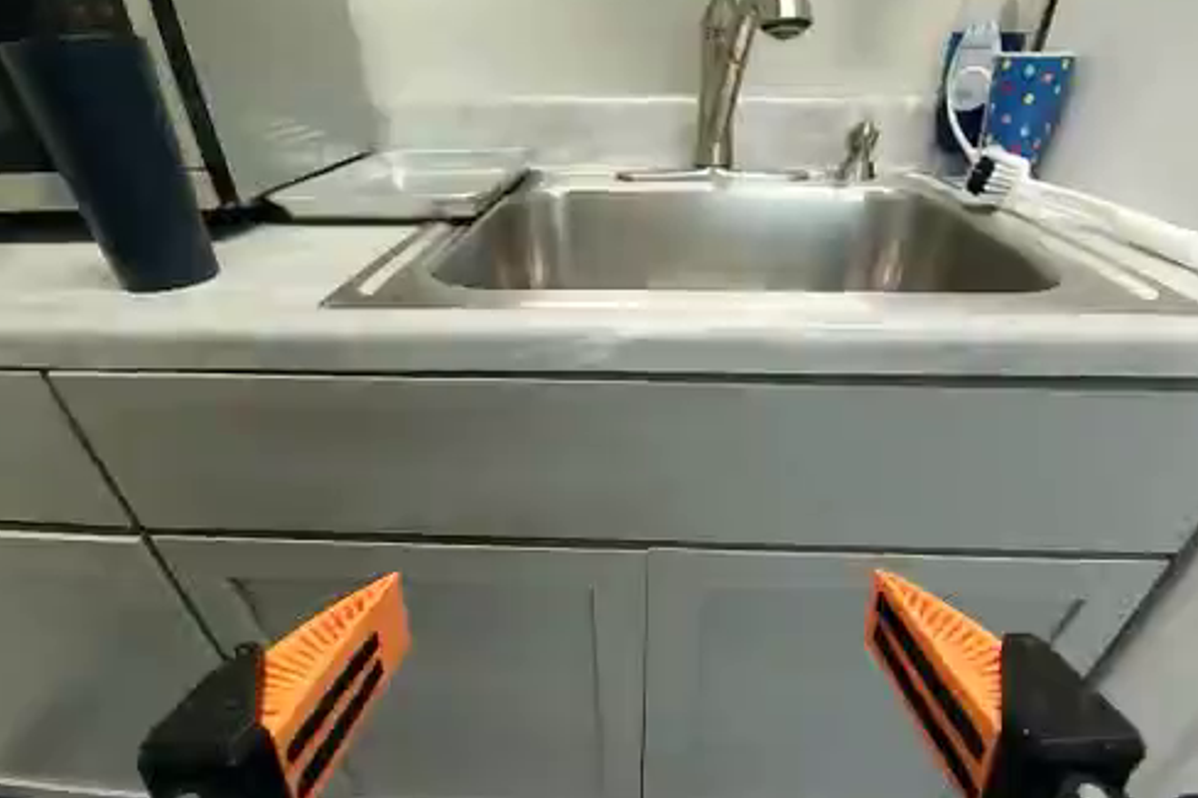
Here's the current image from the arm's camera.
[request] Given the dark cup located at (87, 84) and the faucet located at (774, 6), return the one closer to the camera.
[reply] dark cup
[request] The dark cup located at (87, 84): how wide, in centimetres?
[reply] 7.6
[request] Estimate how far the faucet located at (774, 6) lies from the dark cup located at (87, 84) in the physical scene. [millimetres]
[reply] 547
